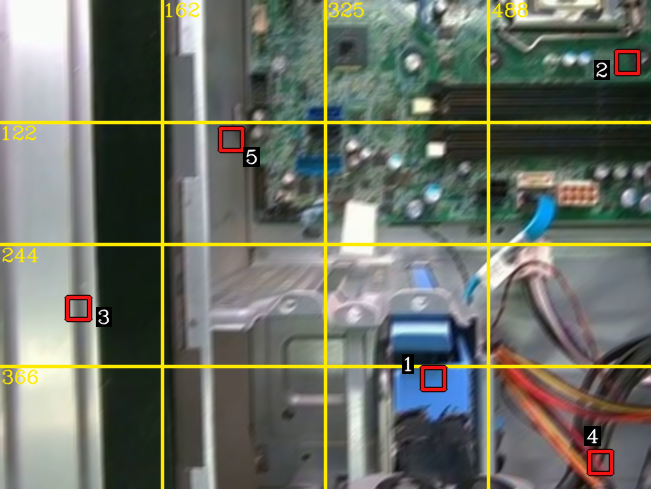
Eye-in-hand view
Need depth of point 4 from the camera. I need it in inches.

10.4 inches

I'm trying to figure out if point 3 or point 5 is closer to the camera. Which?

point 5

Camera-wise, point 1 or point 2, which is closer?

point 1

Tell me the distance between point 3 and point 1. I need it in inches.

9.4 inches

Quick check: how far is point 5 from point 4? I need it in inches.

8.4 inches

